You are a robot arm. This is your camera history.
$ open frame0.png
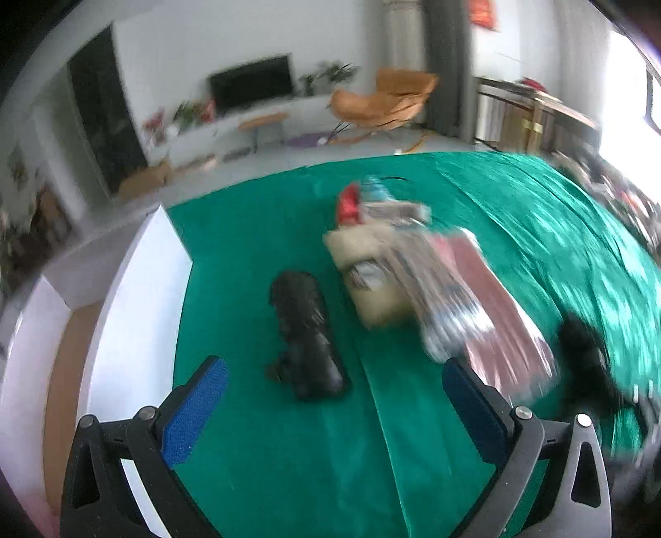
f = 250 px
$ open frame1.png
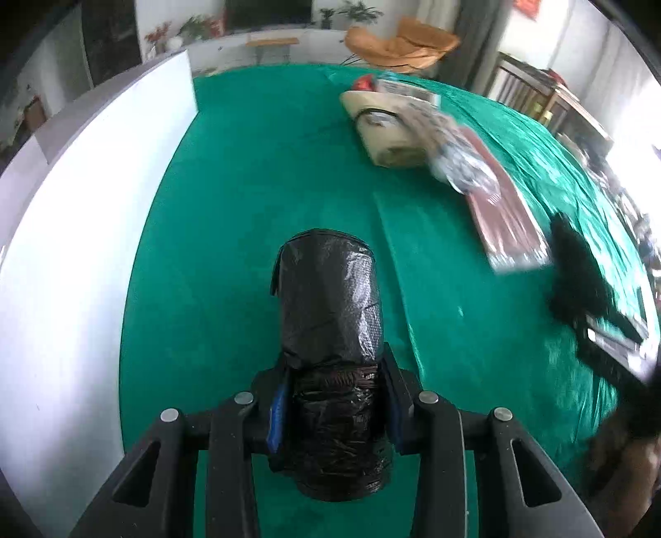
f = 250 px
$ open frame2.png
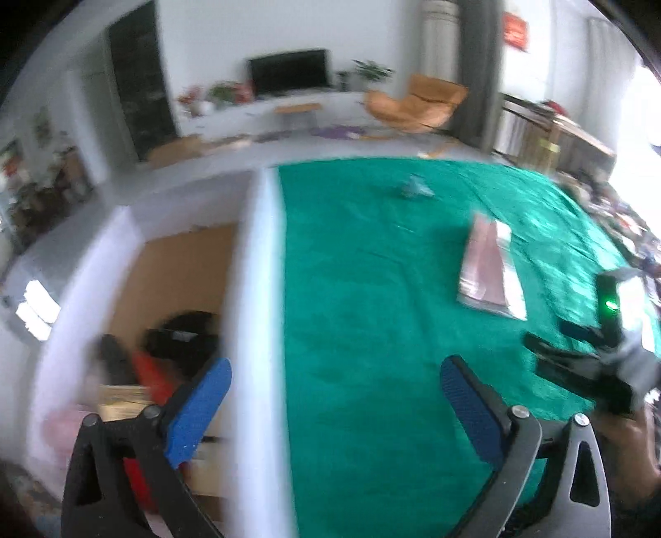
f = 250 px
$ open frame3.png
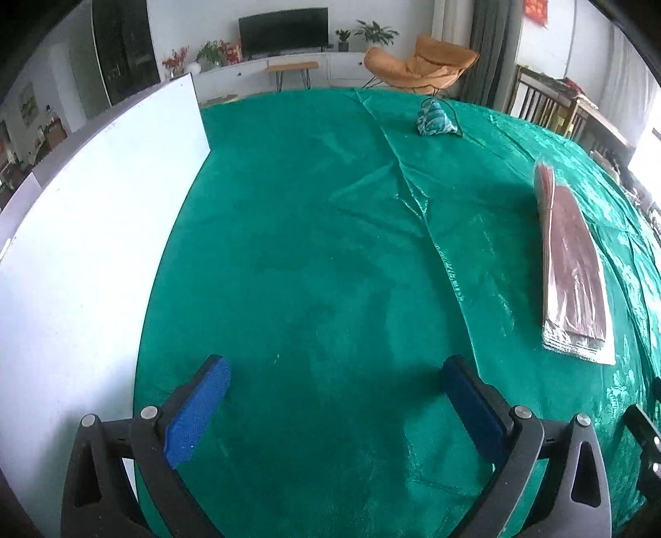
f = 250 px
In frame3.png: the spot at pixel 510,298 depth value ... 0.132 metres
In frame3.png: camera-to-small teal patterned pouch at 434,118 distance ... 0.234 metres
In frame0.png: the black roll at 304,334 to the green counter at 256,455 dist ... 0.106 metres
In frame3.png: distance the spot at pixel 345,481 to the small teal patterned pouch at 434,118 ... 0.333 metres
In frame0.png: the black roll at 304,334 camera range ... 0.184 metres
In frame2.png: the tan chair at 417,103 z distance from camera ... 1.659 metres
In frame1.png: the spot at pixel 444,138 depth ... 0.173 metres
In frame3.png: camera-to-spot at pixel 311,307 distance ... 0.132 metres
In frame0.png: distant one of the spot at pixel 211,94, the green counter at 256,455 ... the spot at pixel 211,94
